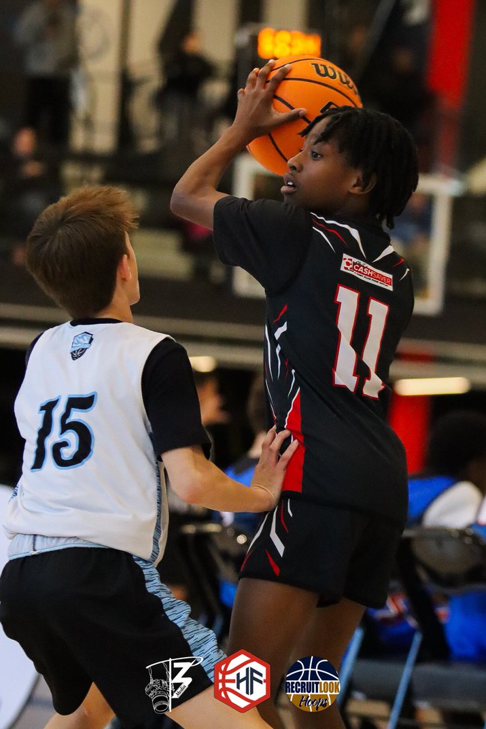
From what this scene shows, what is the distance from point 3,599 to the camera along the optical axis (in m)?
4.60

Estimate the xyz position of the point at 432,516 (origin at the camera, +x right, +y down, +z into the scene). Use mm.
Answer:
(730, 583, 8925)

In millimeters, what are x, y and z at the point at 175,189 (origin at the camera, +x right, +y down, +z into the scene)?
(-154, -399, 5298)

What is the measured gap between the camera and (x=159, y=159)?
84.0 ft

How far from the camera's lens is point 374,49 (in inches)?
1284

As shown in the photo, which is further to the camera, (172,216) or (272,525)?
(172,216)

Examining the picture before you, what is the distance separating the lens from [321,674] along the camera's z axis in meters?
4.98

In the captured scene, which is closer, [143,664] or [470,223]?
[143,664]

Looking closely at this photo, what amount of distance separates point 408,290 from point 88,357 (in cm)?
85

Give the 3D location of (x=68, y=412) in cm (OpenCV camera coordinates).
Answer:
(-35, 10, 472)

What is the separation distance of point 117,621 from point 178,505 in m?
8.13

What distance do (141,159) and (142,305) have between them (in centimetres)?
214

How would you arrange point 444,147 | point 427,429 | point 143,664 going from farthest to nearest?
point 427,429 → point 444,147 → point 143,664

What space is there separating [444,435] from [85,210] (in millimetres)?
4586

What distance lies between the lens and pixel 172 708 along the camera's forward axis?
14.7 ft

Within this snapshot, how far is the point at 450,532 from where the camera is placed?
7523 millimetres

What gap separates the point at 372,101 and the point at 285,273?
22.3m

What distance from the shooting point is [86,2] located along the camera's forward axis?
35372 mm

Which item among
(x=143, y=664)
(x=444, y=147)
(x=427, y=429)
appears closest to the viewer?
(x=143, y=664)

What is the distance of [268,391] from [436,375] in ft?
66.3

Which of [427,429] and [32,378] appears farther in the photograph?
[427,429]

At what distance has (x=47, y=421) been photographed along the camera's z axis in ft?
15.6

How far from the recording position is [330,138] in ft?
16.7
